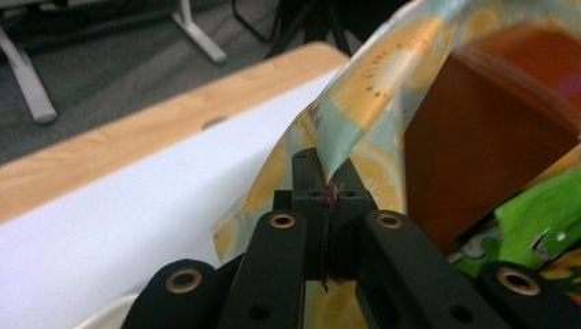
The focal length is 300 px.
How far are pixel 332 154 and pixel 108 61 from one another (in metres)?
1.587

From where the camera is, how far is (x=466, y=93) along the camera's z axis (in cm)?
11.2

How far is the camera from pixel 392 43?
12.3cm

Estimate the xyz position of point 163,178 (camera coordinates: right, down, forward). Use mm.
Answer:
(-119, 13, 279)

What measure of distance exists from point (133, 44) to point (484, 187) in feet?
5.539

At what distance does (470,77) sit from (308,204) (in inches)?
3.16

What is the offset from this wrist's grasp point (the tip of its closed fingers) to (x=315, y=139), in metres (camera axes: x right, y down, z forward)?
(0.000, -0.012, 0.007)

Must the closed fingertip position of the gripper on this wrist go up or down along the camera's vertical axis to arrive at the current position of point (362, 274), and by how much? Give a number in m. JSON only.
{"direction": "down", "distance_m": 0.027}

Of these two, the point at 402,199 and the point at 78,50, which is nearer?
the point at 402,199

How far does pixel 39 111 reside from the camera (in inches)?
42.84

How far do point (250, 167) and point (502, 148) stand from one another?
0.223 m

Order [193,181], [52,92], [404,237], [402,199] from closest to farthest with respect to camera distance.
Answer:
[404,237]
[402,199]
[193,181]
[52,92]

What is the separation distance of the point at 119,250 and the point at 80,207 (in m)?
0.057

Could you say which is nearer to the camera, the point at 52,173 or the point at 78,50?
the point at 52,173

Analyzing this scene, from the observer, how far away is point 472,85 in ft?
0.359

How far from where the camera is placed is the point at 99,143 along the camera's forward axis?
1.049 ft

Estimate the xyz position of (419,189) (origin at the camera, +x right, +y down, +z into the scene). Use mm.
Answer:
(63, 12, 144)

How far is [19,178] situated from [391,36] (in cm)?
34.7

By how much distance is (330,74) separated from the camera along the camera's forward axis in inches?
16.16

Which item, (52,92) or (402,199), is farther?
(52,92)

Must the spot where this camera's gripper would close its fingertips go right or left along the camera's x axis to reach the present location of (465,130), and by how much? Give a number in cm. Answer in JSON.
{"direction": "right", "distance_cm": 6.0}

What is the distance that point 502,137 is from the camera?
0.108m

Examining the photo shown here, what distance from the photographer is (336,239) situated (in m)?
0.082

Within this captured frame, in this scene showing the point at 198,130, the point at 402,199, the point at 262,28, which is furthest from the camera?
the point at 262,28

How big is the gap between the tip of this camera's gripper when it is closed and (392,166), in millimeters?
30

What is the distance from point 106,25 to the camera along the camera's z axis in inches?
60.30

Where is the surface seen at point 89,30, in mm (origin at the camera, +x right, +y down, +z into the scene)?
(-1010, -675, 1483)
